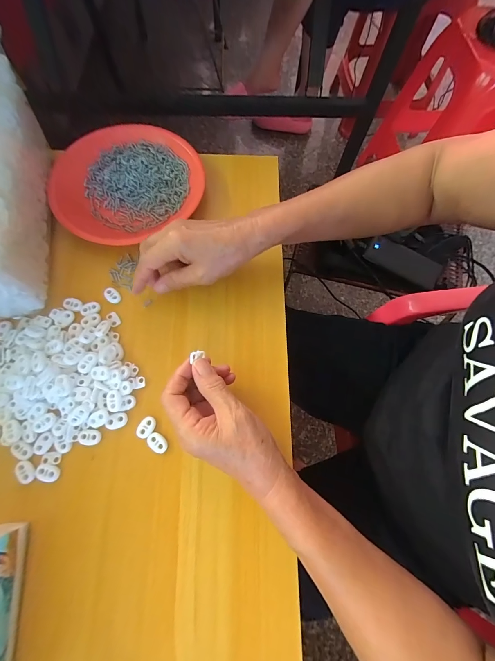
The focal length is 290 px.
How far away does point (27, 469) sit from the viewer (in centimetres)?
28.3

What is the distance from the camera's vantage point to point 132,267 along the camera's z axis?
36.3 cm

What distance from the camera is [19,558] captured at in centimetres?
25.4

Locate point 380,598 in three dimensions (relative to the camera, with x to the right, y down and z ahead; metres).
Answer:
(0.102, 0.206, 0.222)

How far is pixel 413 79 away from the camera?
0.878 m

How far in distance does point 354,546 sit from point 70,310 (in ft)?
1.239

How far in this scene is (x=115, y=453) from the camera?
0.298 meters

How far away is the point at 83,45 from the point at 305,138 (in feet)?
2.846

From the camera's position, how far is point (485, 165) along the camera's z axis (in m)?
0.248

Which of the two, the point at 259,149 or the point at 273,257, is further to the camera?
the point at 259,149

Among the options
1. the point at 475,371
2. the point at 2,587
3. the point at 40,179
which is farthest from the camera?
the point at 40,179

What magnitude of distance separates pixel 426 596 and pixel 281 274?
0.332 metres

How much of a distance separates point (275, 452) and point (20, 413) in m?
0.260

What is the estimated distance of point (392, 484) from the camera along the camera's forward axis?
335 millimetres

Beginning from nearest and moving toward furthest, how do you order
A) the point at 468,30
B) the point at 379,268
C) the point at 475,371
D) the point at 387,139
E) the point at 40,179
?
the point at 475,371 → the point at 40,179 → the point at 379,268 → the point at 468,30 → the point at 387,139

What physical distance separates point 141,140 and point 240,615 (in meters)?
0.570

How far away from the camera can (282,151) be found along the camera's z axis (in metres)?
1.155

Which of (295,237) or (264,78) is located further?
(264,78)

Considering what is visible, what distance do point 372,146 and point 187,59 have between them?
3.492 feet

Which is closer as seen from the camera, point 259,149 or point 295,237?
point 295,237

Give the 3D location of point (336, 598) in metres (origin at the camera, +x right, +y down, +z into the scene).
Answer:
(0.071, 0.213, 0.229)

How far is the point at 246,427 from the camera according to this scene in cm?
24.5

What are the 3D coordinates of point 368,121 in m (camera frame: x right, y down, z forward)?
(0.247, -0.426, 0.586)
